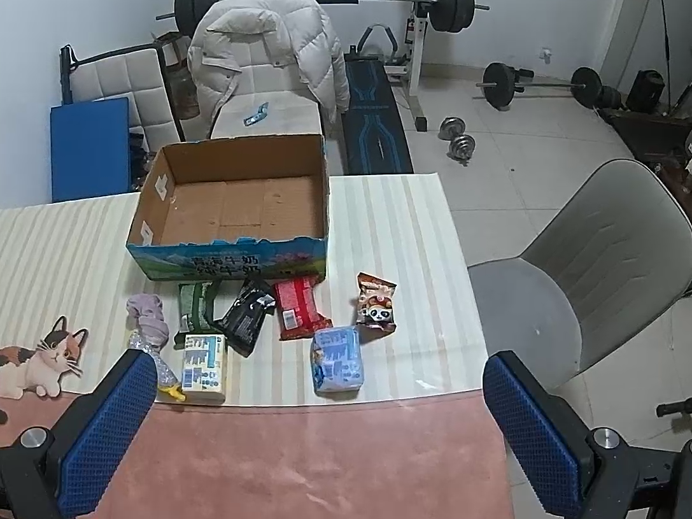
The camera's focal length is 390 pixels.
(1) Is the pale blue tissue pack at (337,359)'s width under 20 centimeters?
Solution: yes
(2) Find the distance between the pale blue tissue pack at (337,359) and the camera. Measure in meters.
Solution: 0.558 meters
